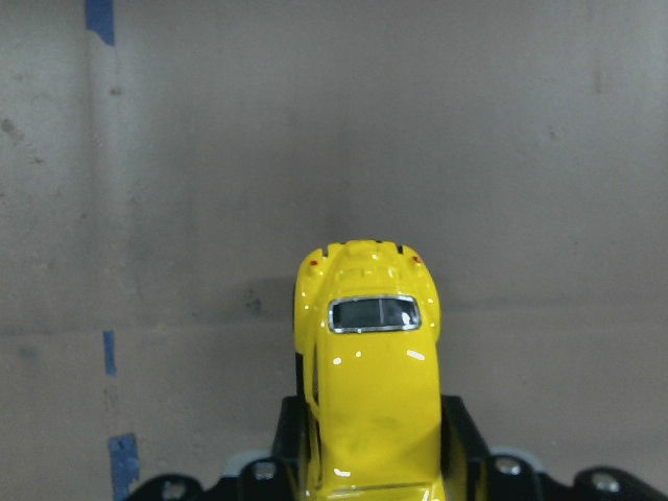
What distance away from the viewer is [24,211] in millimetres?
181

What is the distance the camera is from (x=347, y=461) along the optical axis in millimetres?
130

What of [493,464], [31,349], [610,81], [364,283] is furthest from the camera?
[610,81]

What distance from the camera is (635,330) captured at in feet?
0.69

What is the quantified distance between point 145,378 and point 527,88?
0.19 metres

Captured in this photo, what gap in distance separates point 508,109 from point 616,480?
146 millimetres

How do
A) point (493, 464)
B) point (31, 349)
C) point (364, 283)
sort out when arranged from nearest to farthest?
point (493, 464) → point (364, 283) → point (31, 349)

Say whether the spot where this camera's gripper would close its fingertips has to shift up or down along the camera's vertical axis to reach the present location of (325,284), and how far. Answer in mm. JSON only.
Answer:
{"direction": "up", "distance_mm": 49}

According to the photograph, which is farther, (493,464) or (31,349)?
(31,349)

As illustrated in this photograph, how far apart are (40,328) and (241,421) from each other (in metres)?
0.09

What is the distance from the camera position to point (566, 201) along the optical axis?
20.4 centimetres

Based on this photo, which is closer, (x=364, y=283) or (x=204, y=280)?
(x=364, y=283)

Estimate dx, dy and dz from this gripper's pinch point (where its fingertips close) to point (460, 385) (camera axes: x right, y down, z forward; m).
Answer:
(0.040, -0.002, 0.043)

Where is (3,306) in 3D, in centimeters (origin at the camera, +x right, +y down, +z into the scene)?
(-12.7, 2.2, 18.1)

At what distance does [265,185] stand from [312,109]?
36mm

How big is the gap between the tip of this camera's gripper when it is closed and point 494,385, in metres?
0.07

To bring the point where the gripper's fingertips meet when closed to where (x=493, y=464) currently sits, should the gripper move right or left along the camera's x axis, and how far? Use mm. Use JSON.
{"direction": "right", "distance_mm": 25}

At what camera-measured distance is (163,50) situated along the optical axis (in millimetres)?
184

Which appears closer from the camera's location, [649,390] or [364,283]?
[364,283]

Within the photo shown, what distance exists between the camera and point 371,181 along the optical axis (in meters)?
0.20

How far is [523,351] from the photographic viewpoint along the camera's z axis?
0.671ft

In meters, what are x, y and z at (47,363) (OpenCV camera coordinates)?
(-0.112, 0.045, 0.184)

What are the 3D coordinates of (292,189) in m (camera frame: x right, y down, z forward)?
(-0.019, -0.023, 0.191)

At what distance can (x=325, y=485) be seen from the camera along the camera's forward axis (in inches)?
5.25

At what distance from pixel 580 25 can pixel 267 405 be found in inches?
8.04

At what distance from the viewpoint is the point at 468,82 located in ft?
0.65

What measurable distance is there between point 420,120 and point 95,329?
152 mm
